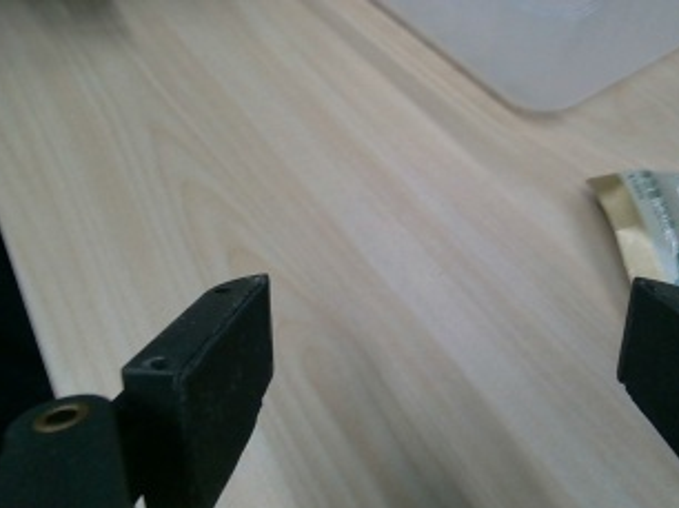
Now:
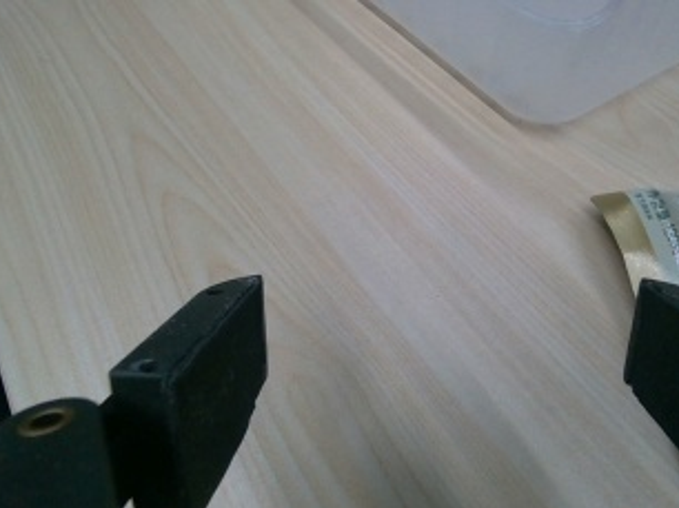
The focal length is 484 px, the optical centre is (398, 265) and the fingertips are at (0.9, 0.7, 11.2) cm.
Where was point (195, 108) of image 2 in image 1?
[211, 103]
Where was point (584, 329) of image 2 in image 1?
[580, 302]
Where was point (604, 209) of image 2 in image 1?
[599, 190]
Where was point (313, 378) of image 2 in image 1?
[327, 349]
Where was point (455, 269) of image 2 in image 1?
[459, 249]
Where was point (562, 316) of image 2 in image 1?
[559, 290]
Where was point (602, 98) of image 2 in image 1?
[598, 86]
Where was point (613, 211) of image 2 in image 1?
[607, 192]
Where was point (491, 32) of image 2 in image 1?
[489, 25]
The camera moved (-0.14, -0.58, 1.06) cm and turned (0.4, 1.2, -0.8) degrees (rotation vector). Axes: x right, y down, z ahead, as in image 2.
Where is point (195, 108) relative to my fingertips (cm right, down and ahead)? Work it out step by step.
In image 1: (211, 103)
Lens distortion: small
Corrected for the turn = (211, 103) rotated by (-0.4, -1.2, 0.8) degrees = (202, 103)
Disparity in x = 202 - 195 = 7 px, too small to triangulate
Depth ≈ 21.4 cm
Right of the camera = (x - centre x) · depth / focal length = (195 - 398) · 21.4 / 484 = -9.0 cm
Down from the camera = (y - centre y) · depth / focal length = (108 - 265) · 21.4 / 484 = -6.9 cm
Offset = (right, down, depth) - fingertips = (-9.0, -6.9, 21.4) - (0.9, 0.7, 11.2) = (-9.9, -7.6, 10.2) cm
If I closed now, would that point be between the fingertips? no
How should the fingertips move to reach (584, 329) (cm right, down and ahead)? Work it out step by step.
In image 1: (580, 302)
Lens distortion: small
Corrected for the turn = (580, 302) rotated by (-0.4, -1.2, 0.8) degrees = (568, 308)
Disparity in y = 308 - 329 = -21 px
Pixels from centre = 308 - 265 = 43 px
Depth = (focal length · move down - pixels from centre · move ahead) / disparity = (484 · (-0.58) - 43 · 1.06) / (-21) = (-280.72 - 45.58) / (-21) = -326.3 / (-21) = 15.5 cm
Right of the camera = (x - centre x) · depth / focal length = (584 - 398) · 15.5 / 484 = 6.0 cm
Down from the camera = (y - centre y) · depth / focal length = (329 - 265) · 15.5 / 484 = 2.0 cm
Offset = (right, down, depth) - fingertips = (6.0, 2.0, 15.5) - (0.9, 0.7, 11.2) = (5.1, 1.3, 4.3) cm
If I closed now, would that point be between the fingertips? no
